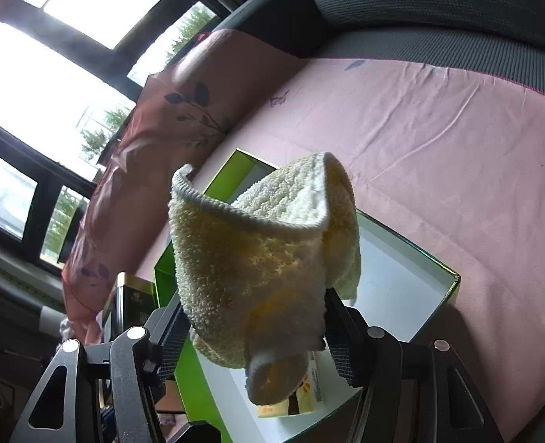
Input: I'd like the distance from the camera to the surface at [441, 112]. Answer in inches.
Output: 8 inches
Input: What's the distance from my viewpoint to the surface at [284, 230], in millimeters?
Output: 76 millimeters
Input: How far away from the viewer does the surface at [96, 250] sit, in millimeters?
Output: 569 millimeters
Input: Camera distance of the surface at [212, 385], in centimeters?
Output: 19 centimeters
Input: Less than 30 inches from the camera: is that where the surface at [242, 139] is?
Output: Yes
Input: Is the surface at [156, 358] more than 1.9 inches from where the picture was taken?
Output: Yes
